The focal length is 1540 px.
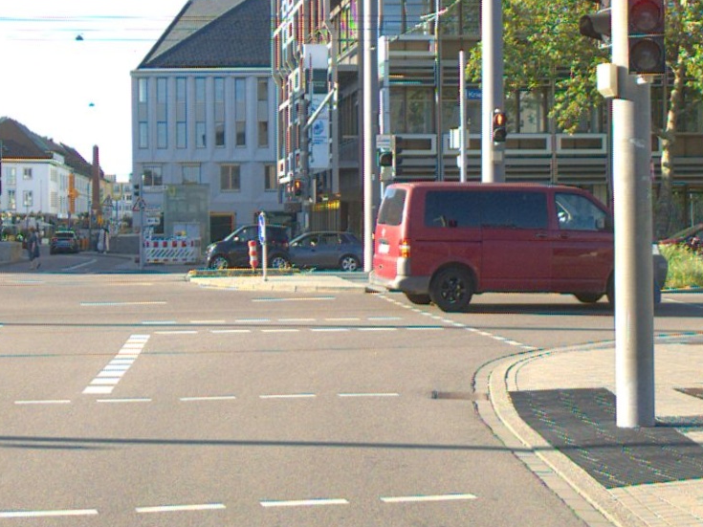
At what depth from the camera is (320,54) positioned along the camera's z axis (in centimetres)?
6675

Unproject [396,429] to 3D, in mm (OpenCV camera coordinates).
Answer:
(328, 1156, 11324)

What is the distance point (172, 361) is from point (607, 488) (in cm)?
831

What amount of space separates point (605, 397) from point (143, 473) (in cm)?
522

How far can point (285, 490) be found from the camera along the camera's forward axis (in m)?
8.70

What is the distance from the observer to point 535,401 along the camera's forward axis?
1302 centimetres

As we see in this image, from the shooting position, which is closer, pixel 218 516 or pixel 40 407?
pixel 218 516

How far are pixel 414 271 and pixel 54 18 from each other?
13.1 m

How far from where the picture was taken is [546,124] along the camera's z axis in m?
67.9

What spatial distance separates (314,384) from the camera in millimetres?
13995

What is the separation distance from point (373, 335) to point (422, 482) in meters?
10.8

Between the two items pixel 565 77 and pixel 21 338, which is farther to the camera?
pixel 565 77

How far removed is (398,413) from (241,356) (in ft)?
17.2

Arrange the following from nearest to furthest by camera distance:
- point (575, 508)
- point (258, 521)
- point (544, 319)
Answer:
point (258, 521)
point (575, 508)
point (544, 319)

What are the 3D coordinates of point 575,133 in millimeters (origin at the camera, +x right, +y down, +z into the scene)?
(9637, -5338, 66853)

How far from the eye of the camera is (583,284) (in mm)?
25075

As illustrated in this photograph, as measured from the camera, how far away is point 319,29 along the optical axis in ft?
227

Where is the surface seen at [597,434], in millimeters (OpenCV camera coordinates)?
(1744, 1158, 11051)

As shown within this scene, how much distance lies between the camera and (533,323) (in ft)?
72.5

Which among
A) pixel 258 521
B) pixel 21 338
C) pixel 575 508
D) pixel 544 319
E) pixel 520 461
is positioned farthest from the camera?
pixel 544 319

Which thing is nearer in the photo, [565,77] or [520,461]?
[520,461]

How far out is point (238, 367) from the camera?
1576 centimetres

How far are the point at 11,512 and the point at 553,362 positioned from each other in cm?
909
